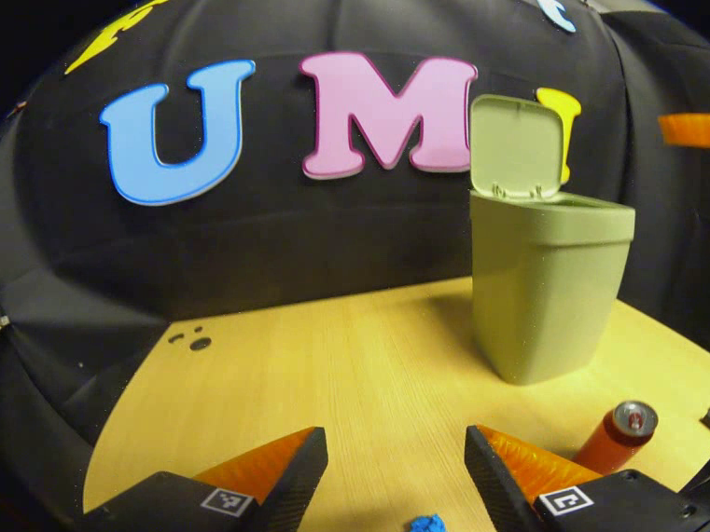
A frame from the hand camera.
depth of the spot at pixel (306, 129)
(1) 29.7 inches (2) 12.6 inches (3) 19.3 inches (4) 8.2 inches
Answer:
3
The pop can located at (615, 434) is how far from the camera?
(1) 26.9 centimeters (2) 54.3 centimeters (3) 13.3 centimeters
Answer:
3
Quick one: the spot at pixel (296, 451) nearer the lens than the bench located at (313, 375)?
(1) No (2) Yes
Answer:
2
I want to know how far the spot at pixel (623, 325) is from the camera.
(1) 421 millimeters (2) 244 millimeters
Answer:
1
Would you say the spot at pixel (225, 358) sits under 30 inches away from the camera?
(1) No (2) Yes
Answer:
2
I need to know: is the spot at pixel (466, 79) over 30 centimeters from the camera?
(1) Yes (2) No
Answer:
1
